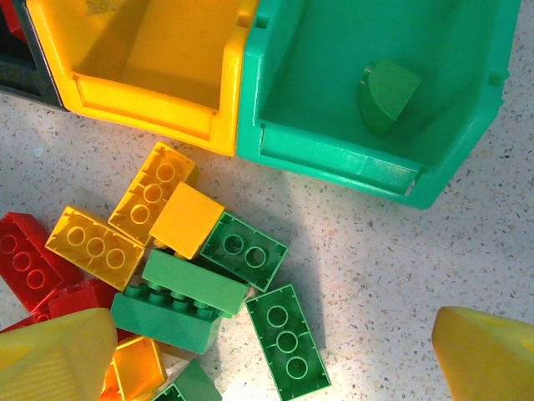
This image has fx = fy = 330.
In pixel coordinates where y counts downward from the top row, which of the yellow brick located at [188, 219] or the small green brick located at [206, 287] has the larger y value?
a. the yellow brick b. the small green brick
b
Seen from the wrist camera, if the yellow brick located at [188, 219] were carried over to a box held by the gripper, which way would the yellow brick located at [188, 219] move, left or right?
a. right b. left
a
